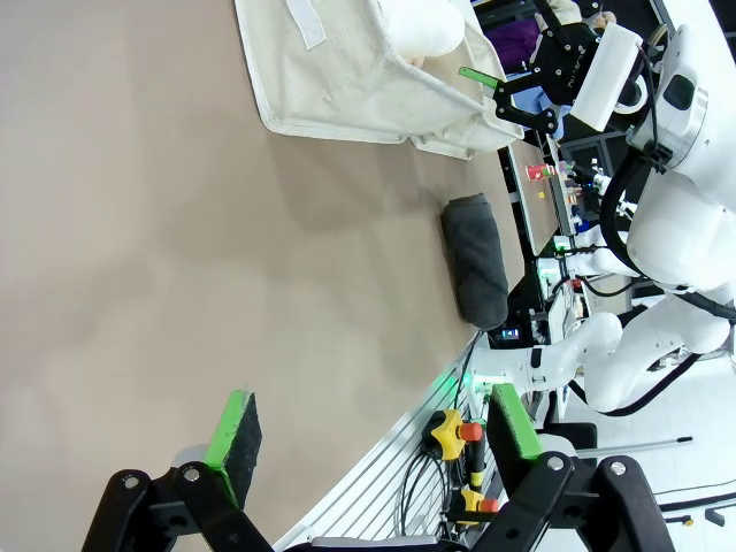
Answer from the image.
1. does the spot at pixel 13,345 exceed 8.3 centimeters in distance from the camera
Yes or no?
yes
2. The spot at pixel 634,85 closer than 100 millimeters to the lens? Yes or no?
no
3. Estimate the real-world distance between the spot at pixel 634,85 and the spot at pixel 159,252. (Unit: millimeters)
The distance is about 353 millimeters.
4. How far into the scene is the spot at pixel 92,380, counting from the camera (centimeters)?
The camera is 19.4 centimeters from the spot at pixel 92,380.
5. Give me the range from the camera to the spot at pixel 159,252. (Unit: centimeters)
The camera is 24.5 centimeters from the spot at pixel 159,252.
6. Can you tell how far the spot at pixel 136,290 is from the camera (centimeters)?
Close to 22.8 centimeters.
